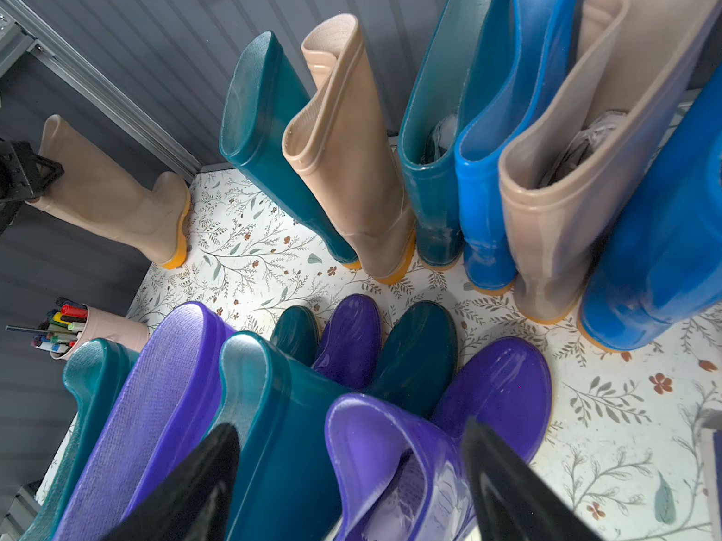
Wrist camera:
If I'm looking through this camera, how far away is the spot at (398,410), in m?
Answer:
0.132 m.
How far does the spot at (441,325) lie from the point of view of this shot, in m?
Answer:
0.361 m.
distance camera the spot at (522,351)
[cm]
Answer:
32.2 cm.
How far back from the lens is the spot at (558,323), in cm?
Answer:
35.3 cm.
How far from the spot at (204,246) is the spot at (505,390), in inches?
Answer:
24.6 in.
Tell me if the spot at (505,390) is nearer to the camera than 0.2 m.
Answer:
No.
